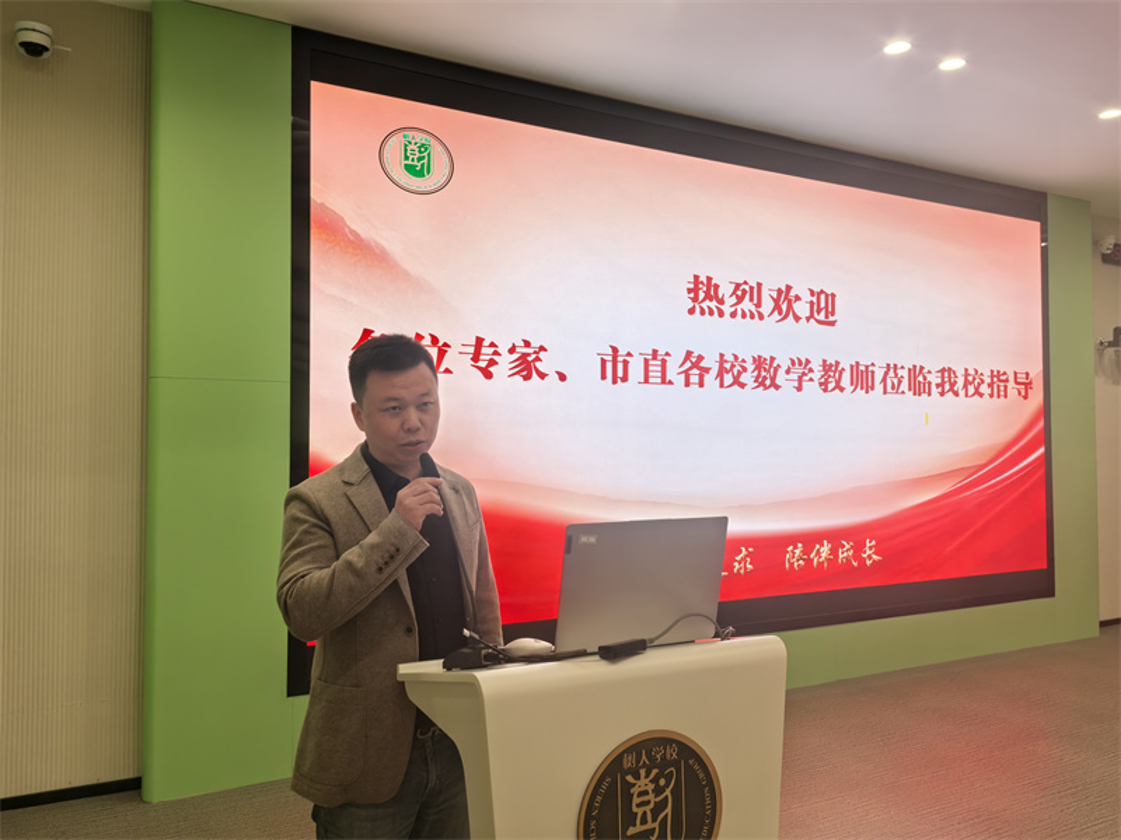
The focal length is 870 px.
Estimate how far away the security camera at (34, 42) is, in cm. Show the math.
Edges: (14, 42), (54, 43)
Physical span ~ 16.1 cm
Span in the image = sqrt((54 - 14)**2 + (43 - 42)**2) = 40 px
Depth = focal length * physical span / span in the image = 870 * 16.1 / 40 = 350.2 cm
